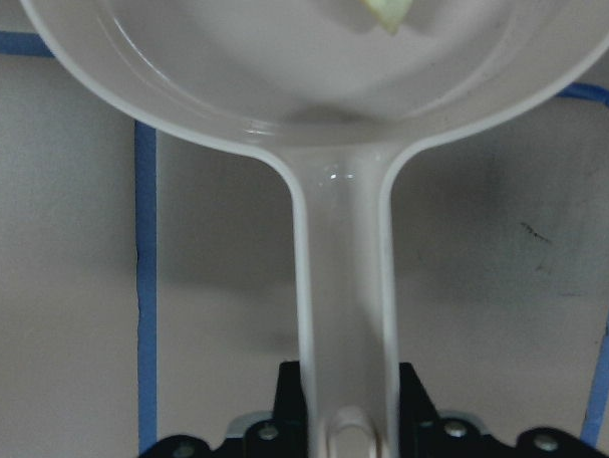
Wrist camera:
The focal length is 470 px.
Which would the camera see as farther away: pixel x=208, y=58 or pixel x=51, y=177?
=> pixel x=51, y=177
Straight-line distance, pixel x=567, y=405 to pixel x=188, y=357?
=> 7.9 in
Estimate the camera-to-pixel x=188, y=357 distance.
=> 9.5 in
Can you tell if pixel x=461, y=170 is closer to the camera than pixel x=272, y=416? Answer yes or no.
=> no
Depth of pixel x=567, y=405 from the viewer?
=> 9.6 in
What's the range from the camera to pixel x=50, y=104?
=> 8.6 in
